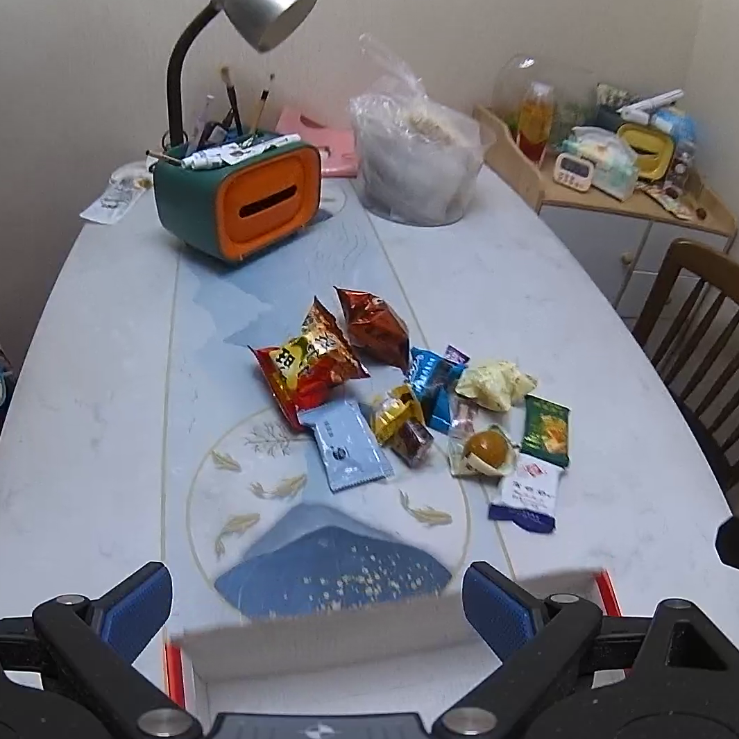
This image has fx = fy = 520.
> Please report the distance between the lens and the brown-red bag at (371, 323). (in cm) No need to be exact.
Roughly 52 centimeters.
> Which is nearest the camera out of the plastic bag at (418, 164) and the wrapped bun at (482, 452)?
the wrapped bun
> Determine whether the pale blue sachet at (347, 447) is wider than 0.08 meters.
No.
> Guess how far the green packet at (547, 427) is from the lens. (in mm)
Somewhere near 493 millimeters.
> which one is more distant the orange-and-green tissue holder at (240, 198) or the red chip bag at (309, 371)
The orange-and-green tissue holder, I'd say.
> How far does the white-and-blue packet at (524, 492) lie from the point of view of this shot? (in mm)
Depth: 448 millimeters.
